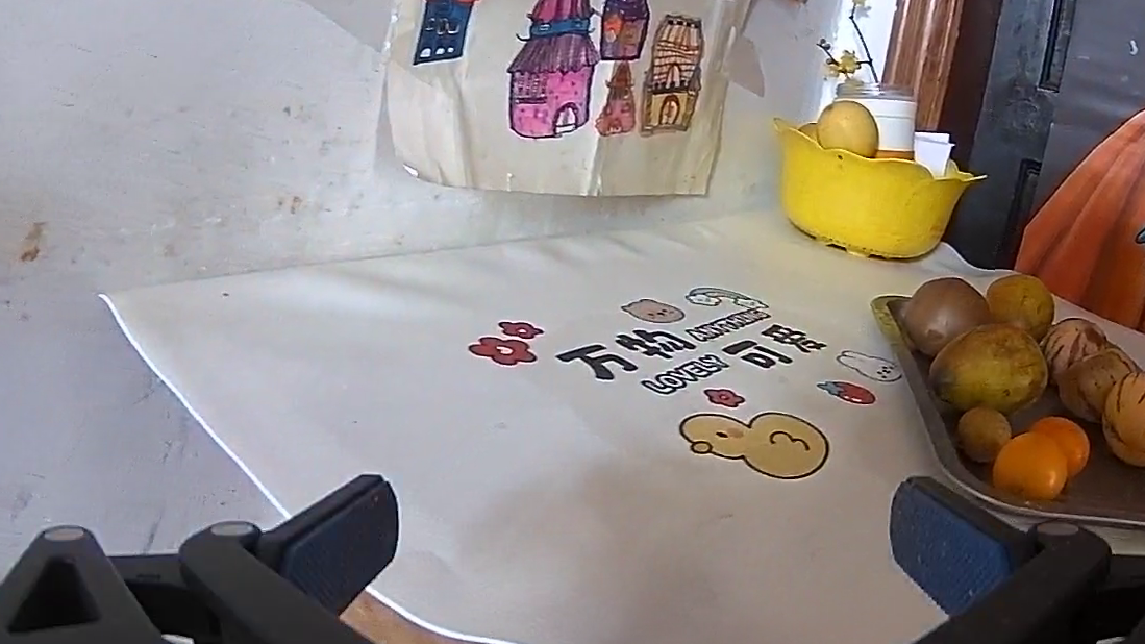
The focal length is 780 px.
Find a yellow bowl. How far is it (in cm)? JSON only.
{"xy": [888, 209], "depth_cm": 67.2}
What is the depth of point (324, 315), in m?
0.346
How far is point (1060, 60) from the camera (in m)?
0.892
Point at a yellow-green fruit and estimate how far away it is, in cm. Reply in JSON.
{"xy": [998, 370], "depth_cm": 36.4}
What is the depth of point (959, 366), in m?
0.370
